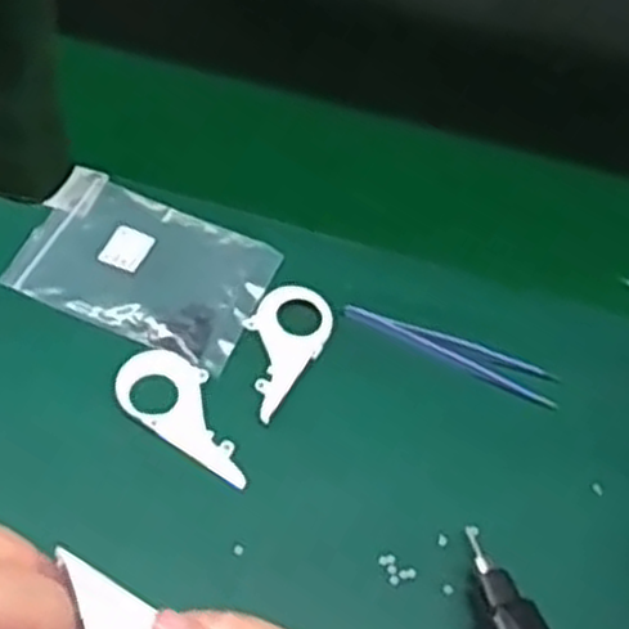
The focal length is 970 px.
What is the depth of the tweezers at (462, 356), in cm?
59.0
